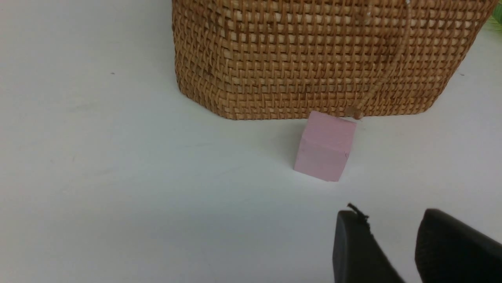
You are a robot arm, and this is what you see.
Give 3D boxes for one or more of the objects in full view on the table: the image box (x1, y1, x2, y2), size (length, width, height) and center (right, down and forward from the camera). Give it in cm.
pink cube: [294, 111, 356, 181]; [3.4, 3.1, 3.6]; [5.4, 0.6, 26.3] cm

